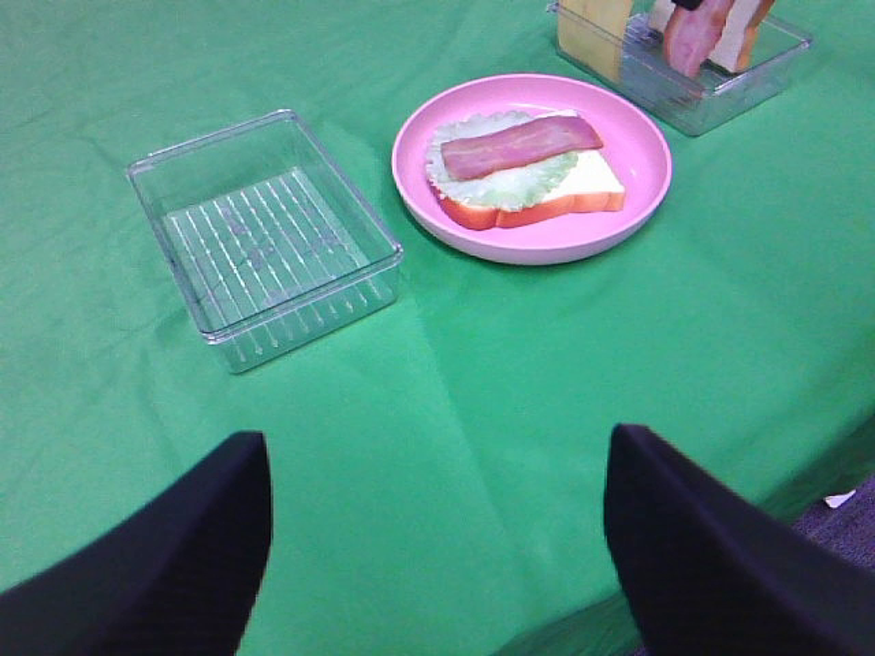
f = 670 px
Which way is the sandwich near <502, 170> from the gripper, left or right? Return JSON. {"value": "right"}
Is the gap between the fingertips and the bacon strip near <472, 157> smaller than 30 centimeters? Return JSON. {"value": false}
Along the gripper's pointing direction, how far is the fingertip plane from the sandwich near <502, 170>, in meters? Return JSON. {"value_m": 0.407}
